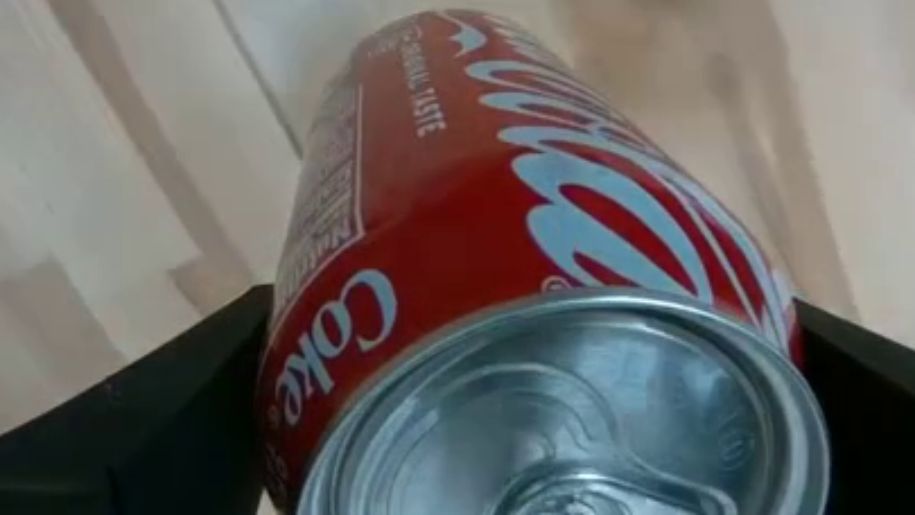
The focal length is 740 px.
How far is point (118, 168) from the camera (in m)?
0.226
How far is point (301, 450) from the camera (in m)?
0.074
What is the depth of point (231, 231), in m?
0.234
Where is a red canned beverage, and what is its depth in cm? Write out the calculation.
Position in the image: (543, 421)
Opposite edges: (276, 311), (791, 311)
Size in pixels = 791 - 276 = 515 px
Real size ≈ 5.7 cm
Distance from the camera = focal length × real size / size in pixels = 740 × 5.7 / 515 = 8.2 cm
